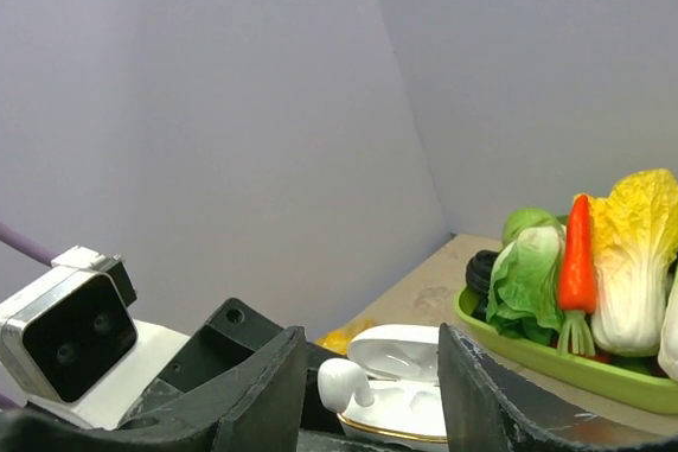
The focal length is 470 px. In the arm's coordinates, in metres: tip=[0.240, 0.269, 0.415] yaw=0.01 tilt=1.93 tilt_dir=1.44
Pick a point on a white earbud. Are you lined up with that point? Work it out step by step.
White earbud: pixel (343, 379)
Going straight down, the gripper lands at: (403, 407)
Offset right in the image ~ -0.016 m
Offset up in the image ~ 0.002 m
Image right, in the arm's axes = (cos(yaw), sin(yaw)) = (cos(0.01), sin(0.01)) = (1.000, 0.010)
Image up, in the arm's axes = (-sin(yaw), cos(yaw)) = (-0.010, 1.000)
Move = offset right * image right + offset up * image up = -0.016 * (1.000, 0.010) + 0.002 * (-0.010, 1.000) = (-0.016, 0.002) m
Goal = tip + move = (0.240, 0.269) + (-0.016, 0.002) = (0.224, 0.271) m
Distance to move = sqrt((-0.016)**2 + 0.002**2) = 0.016 m
Lined up (within 0.02 m)? 0.016 < 0.02, so yes
